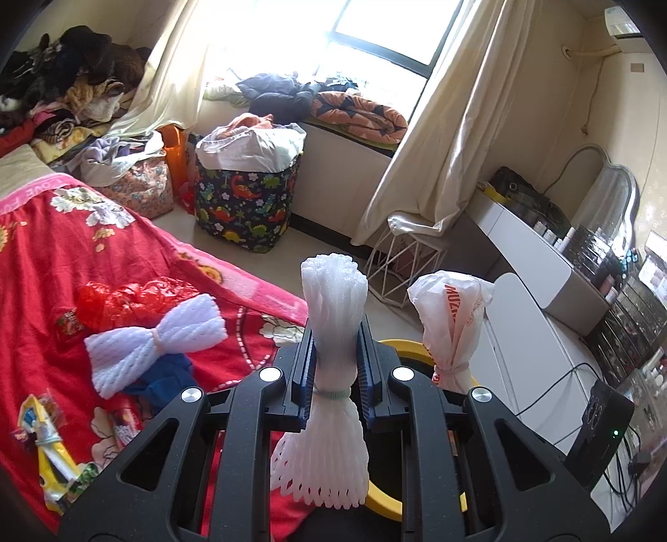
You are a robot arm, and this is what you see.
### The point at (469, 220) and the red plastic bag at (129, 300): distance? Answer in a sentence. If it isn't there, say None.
A string stretched from the point at (469, 220) to the red plastic bag at (129, 300) would measure 1500 mm.

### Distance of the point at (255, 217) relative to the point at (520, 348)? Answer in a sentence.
The distance of the point at (520, 348) from the point at (255, 217) is about 1142 mm.

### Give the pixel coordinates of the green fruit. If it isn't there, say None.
None

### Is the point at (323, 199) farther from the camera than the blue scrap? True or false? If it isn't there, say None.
true

